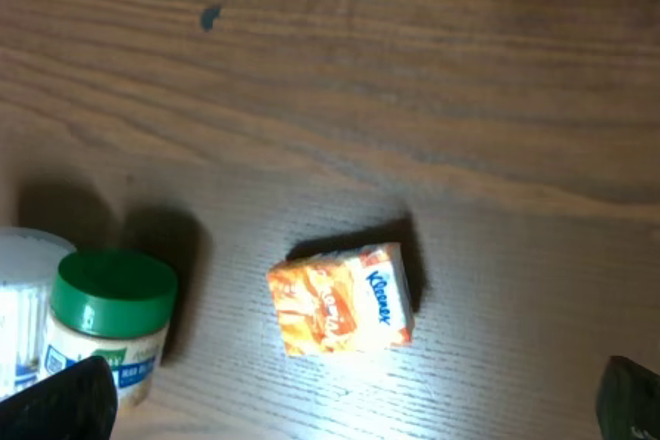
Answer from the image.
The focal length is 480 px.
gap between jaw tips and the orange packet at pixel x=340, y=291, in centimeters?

approx. 15.7 centimeters

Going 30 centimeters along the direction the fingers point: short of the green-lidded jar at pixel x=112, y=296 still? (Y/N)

N

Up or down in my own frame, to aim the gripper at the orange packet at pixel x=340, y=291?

down

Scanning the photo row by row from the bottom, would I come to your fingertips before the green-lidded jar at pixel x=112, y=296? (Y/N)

Y

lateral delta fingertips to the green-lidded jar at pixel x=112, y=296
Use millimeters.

128 millimeters left

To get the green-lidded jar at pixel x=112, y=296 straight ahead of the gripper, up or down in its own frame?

down

